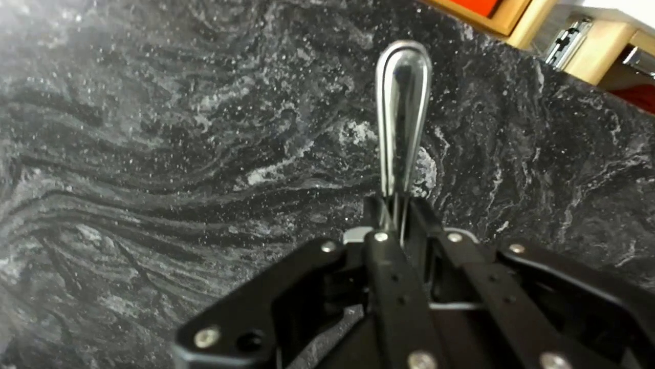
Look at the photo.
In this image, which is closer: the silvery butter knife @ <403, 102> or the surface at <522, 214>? I'd say the silvery butter knife @ <403, 102>.
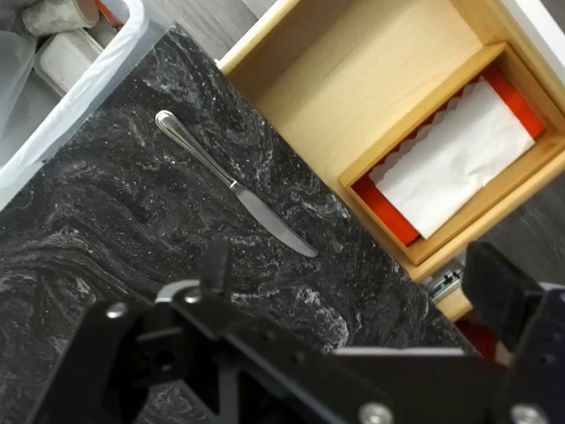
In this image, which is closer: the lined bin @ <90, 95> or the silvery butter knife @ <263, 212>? I'd say the silvery butter knife.
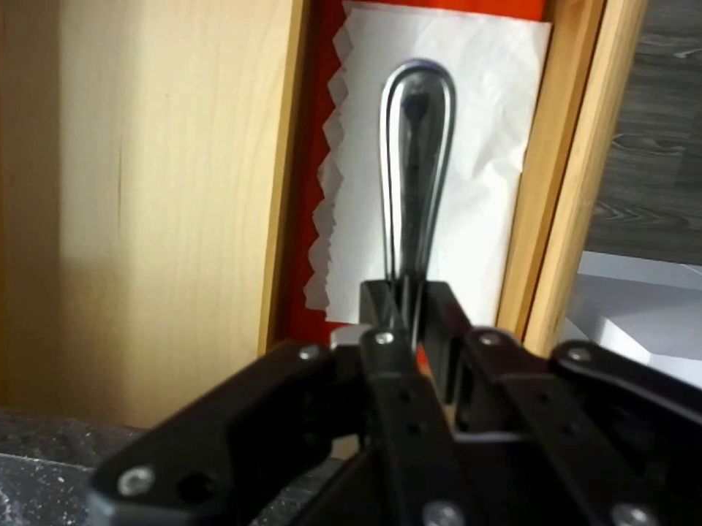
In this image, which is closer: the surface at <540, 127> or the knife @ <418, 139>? I'd say the knife @ <418, 139>.
